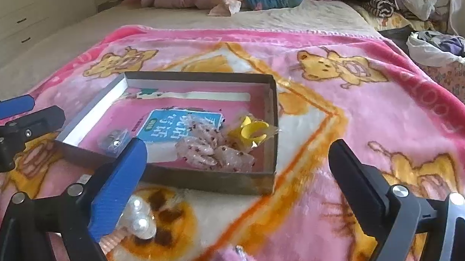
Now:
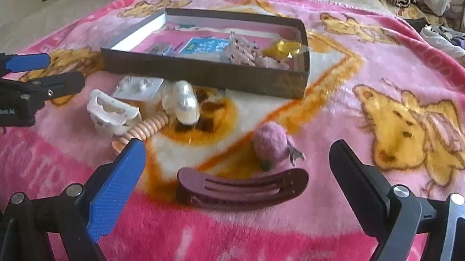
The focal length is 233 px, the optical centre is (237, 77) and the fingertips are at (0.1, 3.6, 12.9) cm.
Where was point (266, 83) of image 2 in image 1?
[228, 185]
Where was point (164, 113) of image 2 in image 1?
[121, 227]
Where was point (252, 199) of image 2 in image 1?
out of view
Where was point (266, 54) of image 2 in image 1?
[229, 139]
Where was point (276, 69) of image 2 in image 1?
[237, 171]
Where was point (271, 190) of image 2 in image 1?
out of view
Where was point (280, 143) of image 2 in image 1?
out of view
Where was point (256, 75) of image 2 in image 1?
[215, 178]
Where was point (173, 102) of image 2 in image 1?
[126, 222]
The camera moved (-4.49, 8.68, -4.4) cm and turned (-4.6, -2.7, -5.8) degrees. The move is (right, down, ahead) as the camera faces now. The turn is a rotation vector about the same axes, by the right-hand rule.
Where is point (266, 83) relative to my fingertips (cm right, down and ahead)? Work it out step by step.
Same point in image 1: (228, 185)
Lens distortion: too large to triangulate
Depth: about 27.9 cm
Right of the camera = (x - centre x) * depth / focal length = (266 - 237) * 27.9 / 233 = 3.5 cm
Down from the camera = (y - centre y) * depth / focal length = (83 - 77) * 27.9 / 233 = 0.7 cm
Offset = (right, down, depth) - fingertips = (3.5, 0.7, 27.9) - (0.1, 3.6, 12.9) = (3.4, -2.9, 15.0) cm
Would closing now pinch that exact spot? no
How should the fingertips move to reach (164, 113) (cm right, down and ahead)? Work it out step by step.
Same point in image 1: (121, 227)
Lens distortion: too large to triangulate
Depth: about 23.7 cm
Right of the camera: about -7.8 cm
Down from the camera: about 3.8 cm
Offset = (right, down, depth) - fingertips = (-7.8, 3.8, 23.7) - (0.1, 3.6, 12.9) = (-7.9, 0.2, 10.8) cm
Would closing now pinch that exact spot? no
